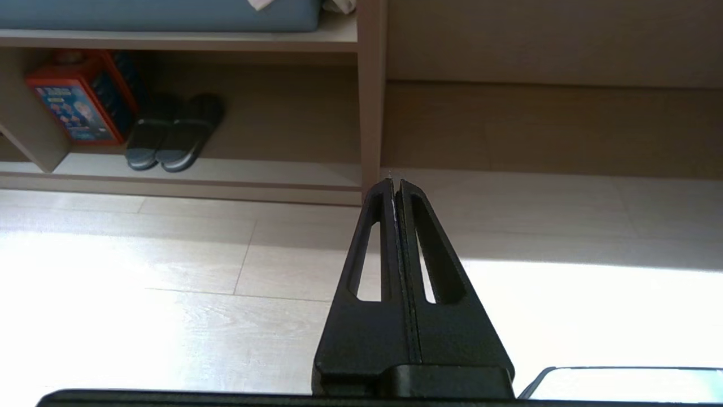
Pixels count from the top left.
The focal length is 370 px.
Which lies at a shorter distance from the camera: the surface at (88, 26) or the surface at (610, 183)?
The surface at (88, 26)
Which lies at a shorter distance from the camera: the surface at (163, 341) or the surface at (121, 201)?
The surface at (163, 341)
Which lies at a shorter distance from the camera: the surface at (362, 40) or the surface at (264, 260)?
The surface at (362, 40)
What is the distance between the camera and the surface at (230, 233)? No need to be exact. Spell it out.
Eight hundred eighty millimetres
